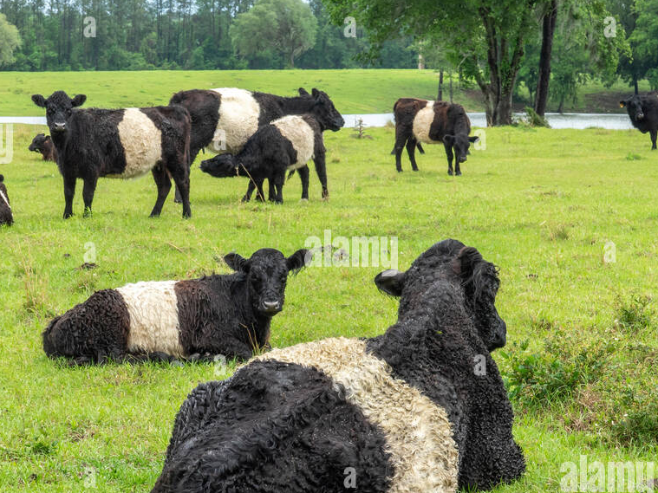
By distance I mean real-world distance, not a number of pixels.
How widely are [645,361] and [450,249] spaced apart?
3515mm

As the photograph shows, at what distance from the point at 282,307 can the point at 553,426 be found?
3.15m

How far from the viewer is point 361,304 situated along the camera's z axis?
1190 centimetres

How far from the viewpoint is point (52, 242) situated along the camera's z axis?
15200 millimetres

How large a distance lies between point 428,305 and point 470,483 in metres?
1.19

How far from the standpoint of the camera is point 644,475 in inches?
262

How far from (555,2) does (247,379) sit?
4291 cm

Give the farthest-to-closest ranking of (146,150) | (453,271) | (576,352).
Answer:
(146,150), (576,352), (453,271)

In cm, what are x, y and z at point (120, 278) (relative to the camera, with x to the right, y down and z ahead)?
(-272, 42, 1276)

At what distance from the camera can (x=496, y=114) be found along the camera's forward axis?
46.4m

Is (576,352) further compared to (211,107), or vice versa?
(211,107)

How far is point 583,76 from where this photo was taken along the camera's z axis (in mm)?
79688

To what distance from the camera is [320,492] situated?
5.30m

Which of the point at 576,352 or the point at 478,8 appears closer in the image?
the point at 576,352

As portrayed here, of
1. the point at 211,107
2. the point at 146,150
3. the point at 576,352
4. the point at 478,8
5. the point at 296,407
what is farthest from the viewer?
the point at 478,8

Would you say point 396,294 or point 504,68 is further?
point 504,68

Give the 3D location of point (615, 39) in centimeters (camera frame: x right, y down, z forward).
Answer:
(1576, -1136, 5380)

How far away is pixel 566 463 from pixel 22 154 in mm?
26803

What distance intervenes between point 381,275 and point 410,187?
1544 centimetres

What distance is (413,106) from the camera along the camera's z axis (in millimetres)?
27992

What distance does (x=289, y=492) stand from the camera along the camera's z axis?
5.21 m

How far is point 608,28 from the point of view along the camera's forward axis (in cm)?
5057

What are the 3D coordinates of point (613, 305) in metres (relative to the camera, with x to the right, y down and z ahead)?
(3.36, 0.70, 11.45)
